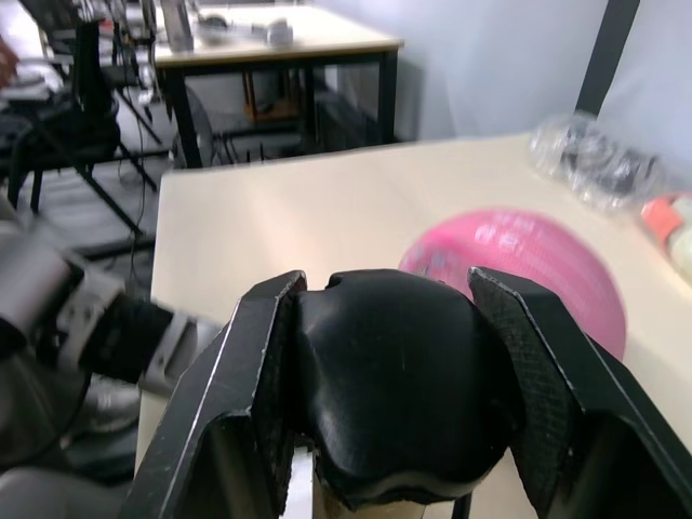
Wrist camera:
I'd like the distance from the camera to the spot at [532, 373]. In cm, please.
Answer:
The camera is 6.7 cm from the spot at [532, 373].
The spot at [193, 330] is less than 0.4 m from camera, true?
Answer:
Yes.
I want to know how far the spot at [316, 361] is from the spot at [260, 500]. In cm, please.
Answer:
Best guess: 2.2 cm.
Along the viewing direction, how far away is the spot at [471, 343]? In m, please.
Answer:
That's 0.074 m.
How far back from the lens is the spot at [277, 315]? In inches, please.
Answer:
Looks like 2.9 in.
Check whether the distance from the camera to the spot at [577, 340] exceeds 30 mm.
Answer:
Yes.
